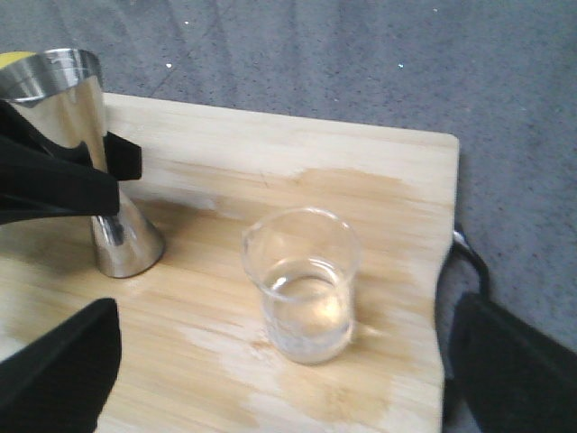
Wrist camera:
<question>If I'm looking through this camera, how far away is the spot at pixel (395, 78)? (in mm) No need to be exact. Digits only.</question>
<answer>414</answer>
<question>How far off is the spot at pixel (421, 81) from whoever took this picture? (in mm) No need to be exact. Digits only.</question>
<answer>405</answer>
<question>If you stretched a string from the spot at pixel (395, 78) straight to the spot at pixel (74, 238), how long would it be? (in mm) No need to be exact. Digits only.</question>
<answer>303</answer>
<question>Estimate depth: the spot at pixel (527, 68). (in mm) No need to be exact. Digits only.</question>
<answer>408</answer>
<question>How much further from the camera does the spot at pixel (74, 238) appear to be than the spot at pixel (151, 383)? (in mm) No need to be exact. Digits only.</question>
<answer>69</answer>
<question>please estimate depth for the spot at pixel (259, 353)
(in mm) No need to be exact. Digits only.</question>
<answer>215</answer>
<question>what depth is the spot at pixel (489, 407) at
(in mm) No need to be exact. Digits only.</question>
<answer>100</answer>
